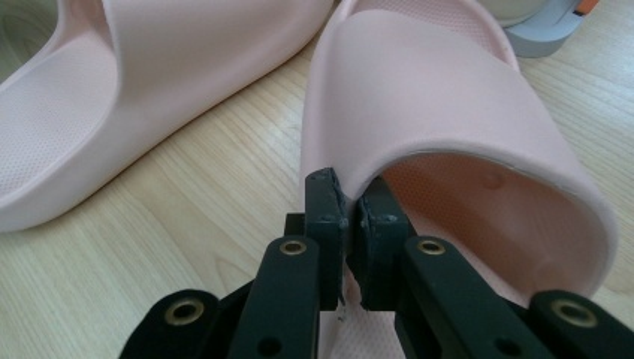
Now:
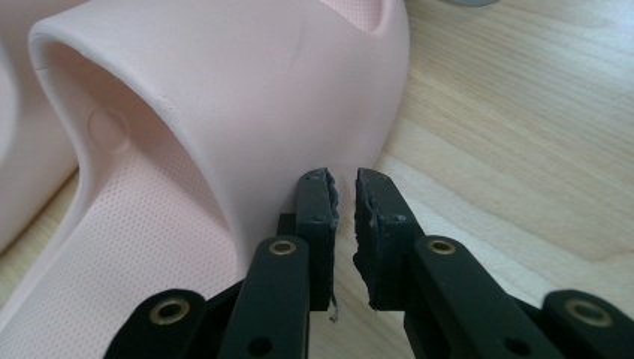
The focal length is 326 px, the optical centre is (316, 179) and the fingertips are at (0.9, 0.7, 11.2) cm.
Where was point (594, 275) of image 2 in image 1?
[612, 300]
